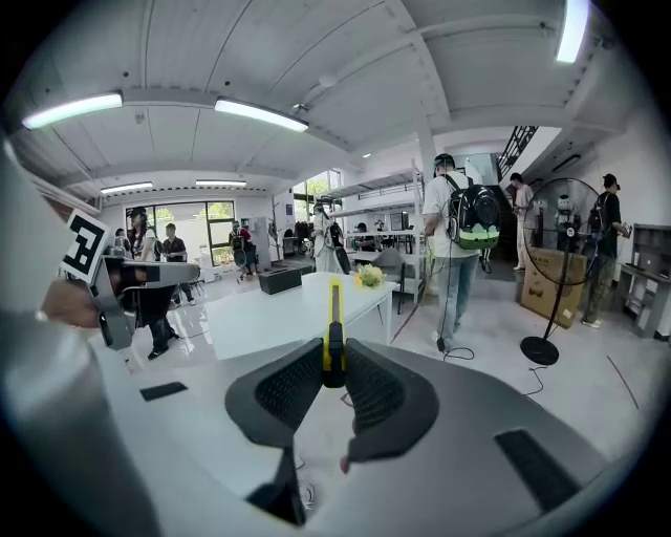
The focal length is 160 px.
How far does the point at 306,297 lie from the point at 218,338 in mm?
396

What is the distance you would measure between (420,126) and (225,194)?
560.9 cm

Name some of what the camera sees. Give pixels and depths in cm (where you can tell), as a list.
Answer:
- table (276, 321): 50.6 cm
- knife (333, 314)

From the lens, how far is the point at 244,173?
10.371 feet

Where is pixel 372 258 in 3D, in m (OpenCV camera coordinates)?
(0.560, -0.113, 2.463)

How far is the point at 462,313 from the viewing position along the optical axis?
1329 millimetres

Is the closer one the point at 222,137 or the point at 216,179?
the point at 222,137

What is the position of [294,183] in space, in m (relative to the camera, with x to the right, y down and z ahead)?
(-1.281, -2.460, 4.324)

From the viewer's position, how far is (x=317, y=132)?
2.191 meters

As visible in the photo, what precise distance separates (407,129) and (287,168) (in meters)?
3.015

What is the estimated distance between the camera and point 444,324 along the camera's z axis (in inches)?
47.31

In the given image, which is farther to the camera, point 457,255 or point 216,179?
point 216,179

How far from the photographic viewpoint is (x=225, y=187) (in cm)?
426.1

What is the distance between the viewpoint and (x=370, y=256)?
2655 mm

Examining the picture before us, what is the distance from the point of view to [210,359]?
4.026 ft

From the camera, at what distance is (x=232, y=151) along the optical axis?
2374 millimetres

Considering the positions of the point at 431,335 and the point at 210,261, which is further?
the point at 210,261

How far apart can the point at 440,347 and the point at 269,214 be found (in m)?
6.156
